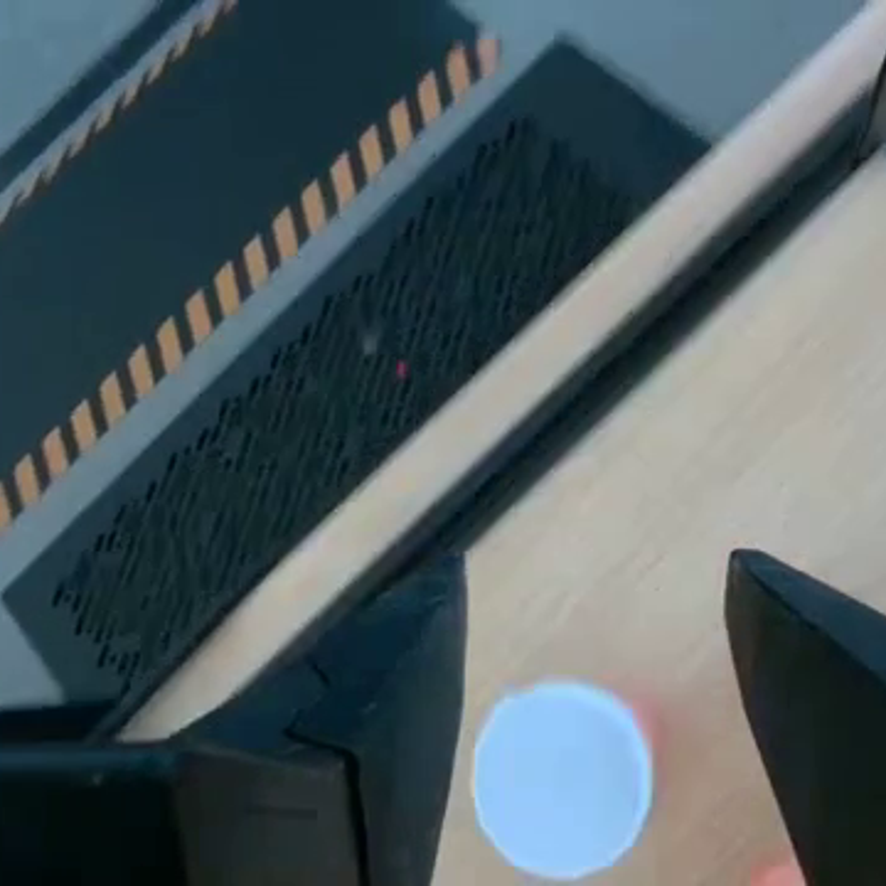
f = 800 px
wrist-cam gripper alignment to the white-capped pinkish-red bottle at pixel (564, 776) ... Left: 0.2 inches and down: 1.1 inches.
